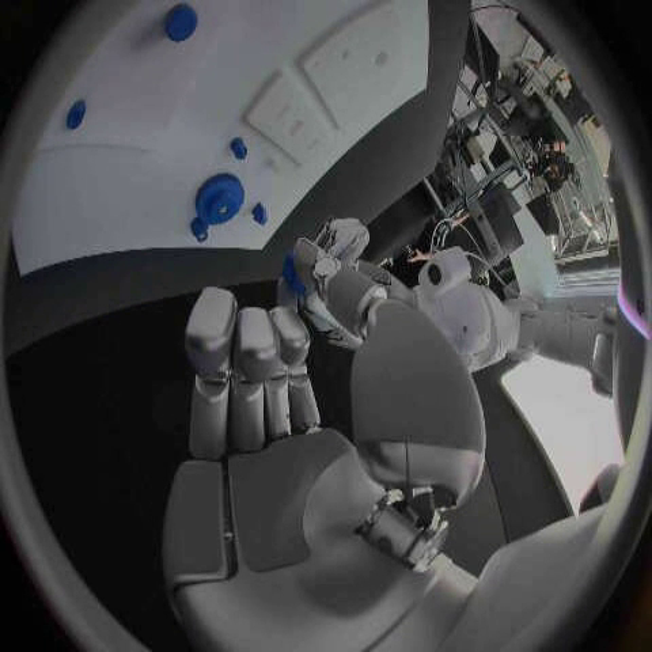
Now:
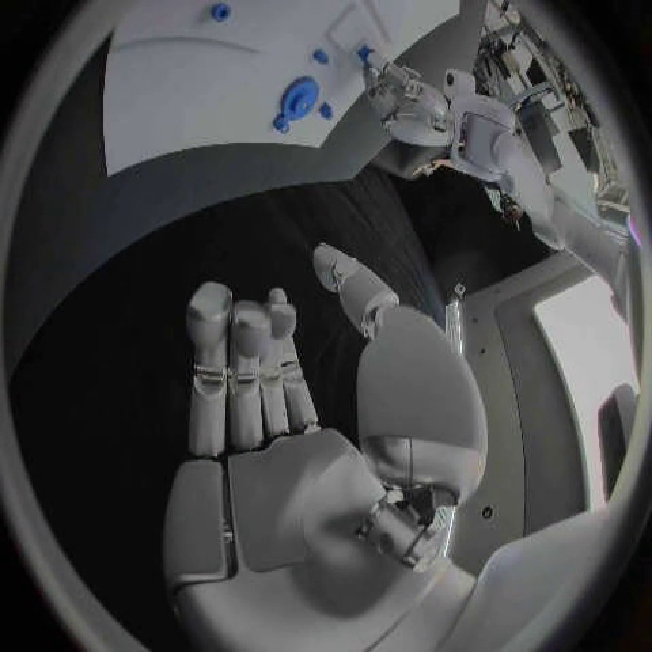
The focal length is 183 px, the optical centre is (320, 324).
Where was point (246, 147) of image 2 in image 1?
[163, 251]
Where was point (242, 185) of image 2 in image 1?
[169, 287]
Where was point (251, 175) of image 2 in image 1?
[179, 278]
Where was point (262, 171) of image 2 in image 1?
[193, 274]
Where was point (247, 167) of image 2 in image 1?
[171, 271]
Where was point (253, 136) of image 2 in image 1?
[169, 241]
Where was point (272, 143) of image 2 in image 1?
[197, 246]
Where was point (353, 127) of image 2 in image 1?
[304, 226]
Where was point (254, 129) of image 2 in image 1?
[168, 234]
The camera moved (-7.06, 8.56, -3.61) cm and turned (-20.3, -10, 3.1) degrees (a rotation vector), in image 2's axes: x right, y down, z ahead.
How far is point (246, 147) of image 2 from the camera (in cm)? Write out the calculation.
Match in image 1: (163, 251)
Lens distortion: too large to triangulate
Depth by eye ≈ 21.8 cm
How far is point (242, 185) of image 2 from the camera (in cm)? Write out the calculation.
Match in image 1: (169, 287)
Lens distortion: too large to triangulate
Depth by eye ≈ 29.5 cm
